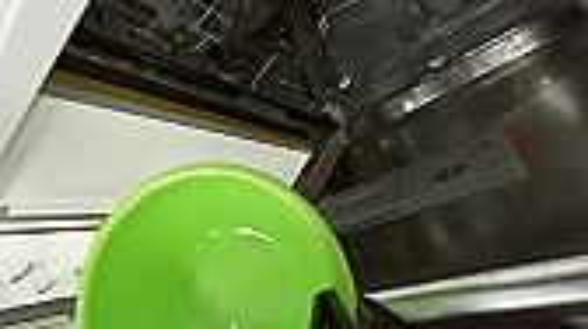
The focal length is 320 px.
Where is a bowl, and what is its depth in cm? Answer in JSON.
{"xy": [218, 253], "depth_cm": 17.7}
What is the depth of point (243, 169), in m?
0.145
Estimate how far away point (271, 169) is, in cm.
76.9
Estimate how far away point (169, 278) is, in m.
0.170
